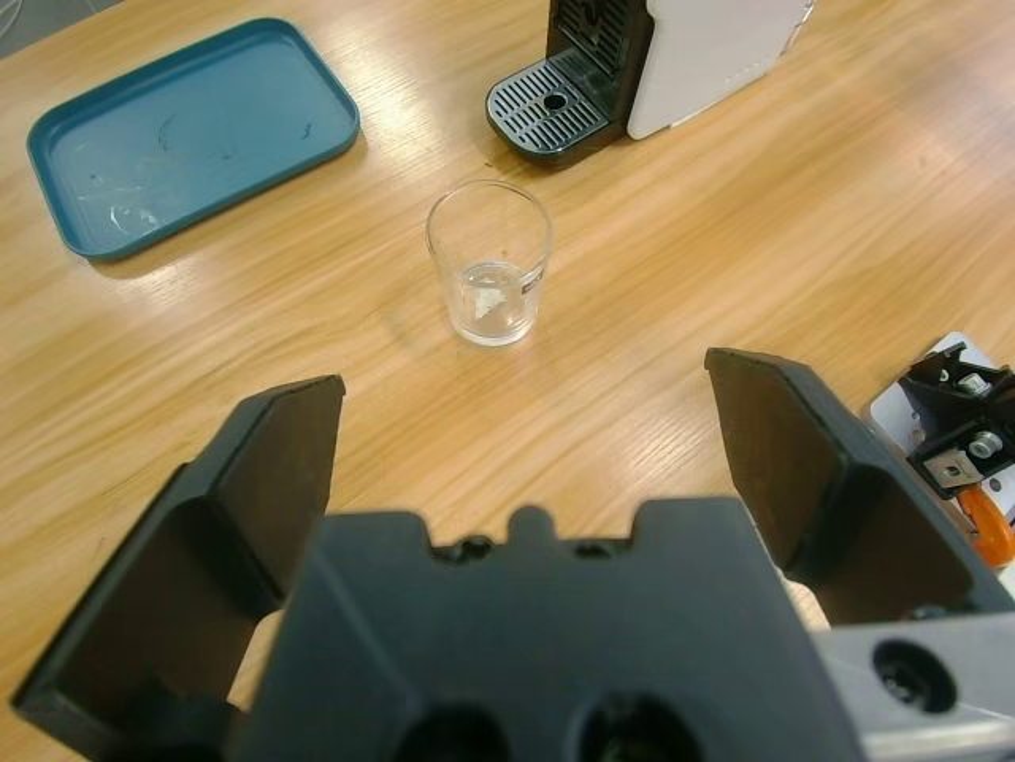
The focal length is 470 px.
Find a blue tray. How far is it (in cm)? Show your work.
Pixel: (238, 111)
Opposite edges: (47, 202), (328, 68)
Span in pixels = √((328 - 47)² + (202 - 68)²) = 311 px
Physical span ≈ 24.5 cm
Depth = focal length × physical span / span in pixels = 470 × 24.5 / 311 = 37.0 cm
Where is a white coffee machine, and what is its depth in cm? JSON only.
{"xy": [636, 67], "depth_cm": 33.4}
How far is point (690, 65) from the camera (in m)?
0.351
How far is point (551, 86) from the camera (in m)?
0.379
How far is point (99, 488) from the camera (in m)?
0.297
